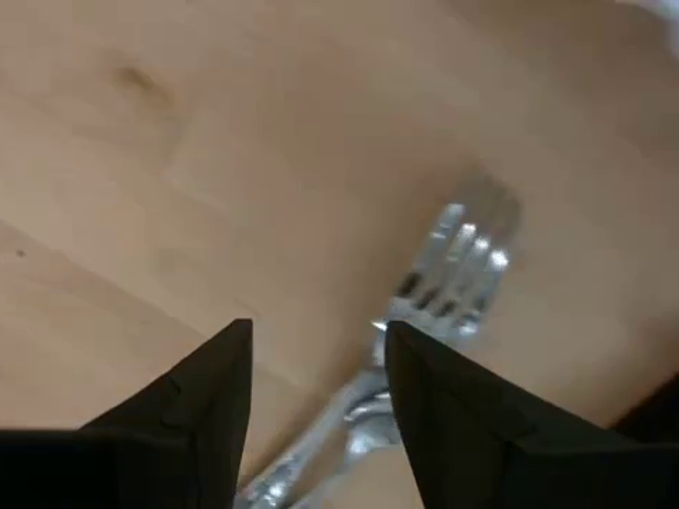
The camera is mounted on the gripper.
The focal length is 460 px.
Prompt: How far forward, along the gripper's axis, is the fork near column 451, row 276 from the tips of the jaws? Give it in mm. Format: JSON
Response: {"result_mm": 54}

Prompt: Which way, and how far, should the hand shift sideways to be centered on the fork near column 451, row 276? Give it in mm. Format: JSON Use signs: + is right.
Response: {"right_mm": 51}

